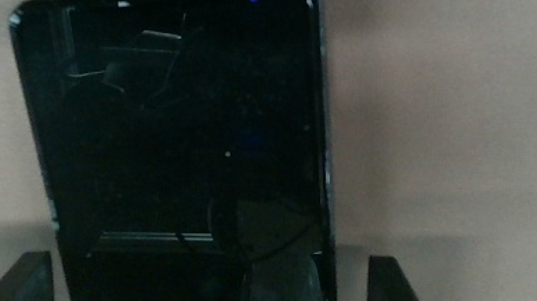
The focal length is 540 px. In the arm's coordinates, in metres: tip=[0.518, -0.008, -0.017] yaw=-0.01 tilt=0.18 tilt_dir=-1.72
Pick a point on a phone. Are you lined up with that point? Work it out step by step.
Phone: pixel (178, 98)
Going straight down, the gripper lands at: (215, 268)
Offset right in the picture ≈ -0.005 m
Offset up in the picture ≈ 0.064 m
Picture right, in the arm's axes = (cos(yaw), sin(yaw)) = (cos(-0.01), sin(-0.01)) = (1.000, -0.010)
Picture up, in the arm's axes = (-sin(yaw), cos(yaw)) = (0.010, 1.000)
Move = offset right × picture right + offset up × picture up = -0.005 × (1.000, -0.010) + 0.064 × (0.010, 1.000) = (-0.004, 0.064) m
New position = tip + move = (0.518, -0.008) + (-0.004, 0.064) = (0.514, 0.056) m
Length of the move = √((-0.004)² + 0.064²) = 0.064 m
Lined up (within 0.02 m)? 0.064 ≥ 0.02, so no
